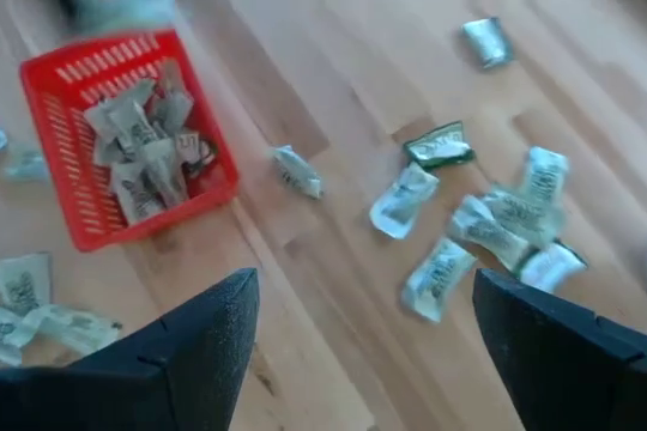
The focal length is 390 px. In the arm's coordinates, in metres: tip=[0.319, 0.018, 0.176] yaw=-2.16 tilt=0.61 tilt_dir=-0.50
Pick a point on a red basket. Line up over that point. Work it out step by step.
Red basket: at (84, 72)
Going straight down, the gripper lands at: (364, 303)
Error right in the picture: about -0.212 m
Error up in the picture: about 0.172 m
Picture right, in the arm's axes = (cos(yaw), sin(yaw)) = (cos(-2.16), sin(-2.16)) = (-0.556, -0.831)
Picture up, in the arm's axes = (-sin(yaw), cos(yaw)) = (0.831, -0.556)
Move = error right * picture right + error up * picture up = -0.212 * (-0.556, -0.831) + 0.172 * (0.831, -0.556) = (0.261, 0.081) m
Goal = tip + move = (0.319, 0.018) + (0.261, 0.081) = (0.580, 0.099) m
Distance to move = sqrt(0.261^2 + 0.081^2) = 0.273 m
Lined up before moving (within 0.02 m)? 0.273 >= 0.02, so no
